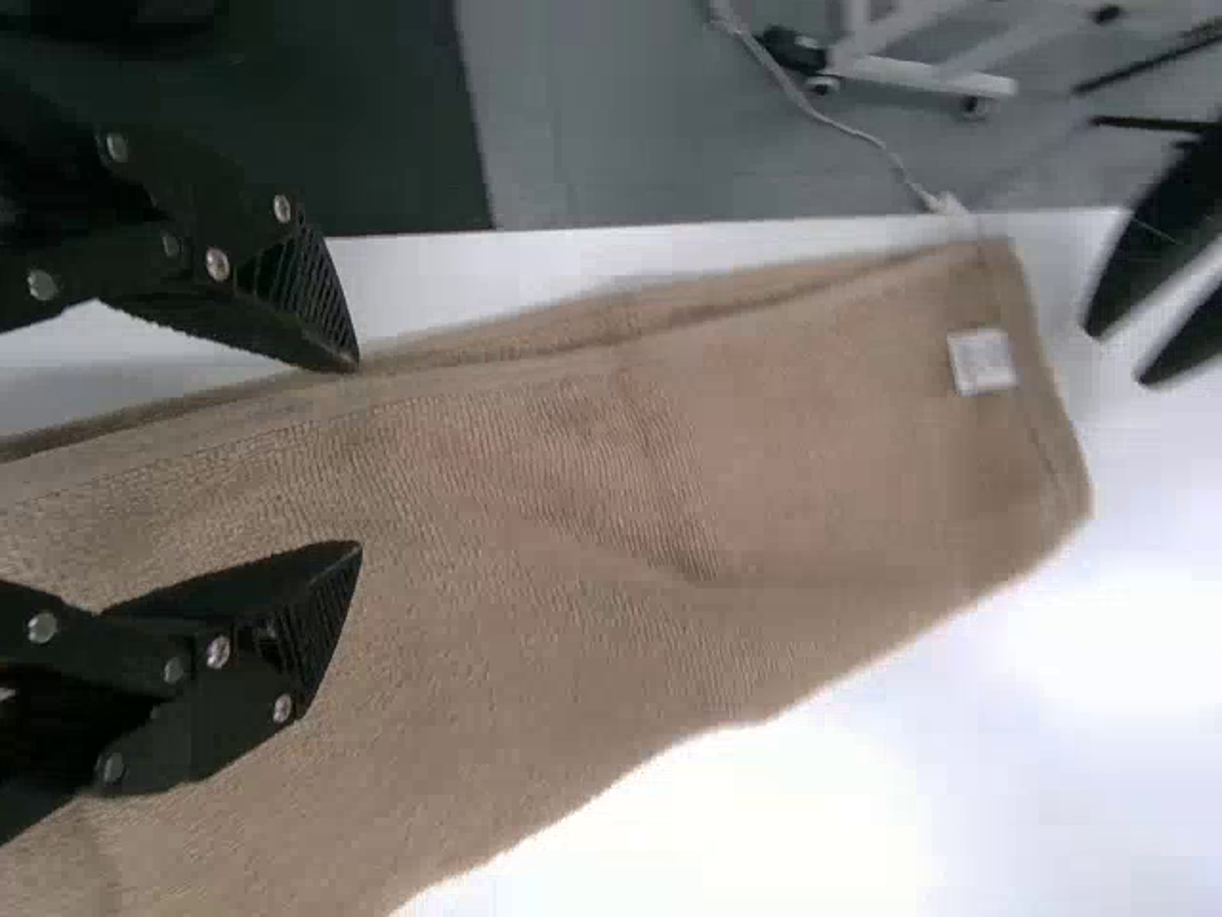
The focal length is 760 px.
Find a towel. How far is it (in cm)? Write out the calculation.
Location: (573, 495)
Opposite edges: (455, 330), (571, 811)
Apparent size = √((571 − 455)² + (811 − 330)²) = 495 px
True size ≈ 17.1 cm
Distance from the camera = focal length × true size / apparent size = 760 × 17.1 / 495 = 26.3 cm
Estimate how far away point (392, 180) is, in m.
0.688
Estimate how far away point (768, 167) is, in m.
1.348
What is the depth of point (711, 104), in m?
1.280
